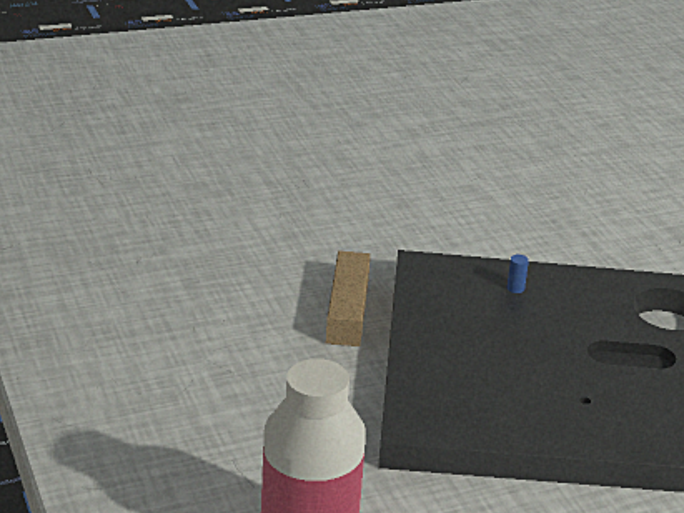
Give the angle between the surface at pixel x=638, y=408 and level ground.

0 degrees.

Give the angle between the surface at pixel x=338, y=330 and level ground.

90 degrees.

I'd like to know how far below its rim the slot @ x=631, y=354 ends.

0.3 in.

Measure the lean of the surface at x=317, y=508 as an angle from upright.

0 degrees.

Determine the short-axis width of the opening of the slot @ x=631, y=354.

1.0 in.

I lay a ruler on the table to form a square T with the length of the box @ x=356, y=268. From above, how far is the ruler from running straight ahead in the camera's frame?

85 degrees.

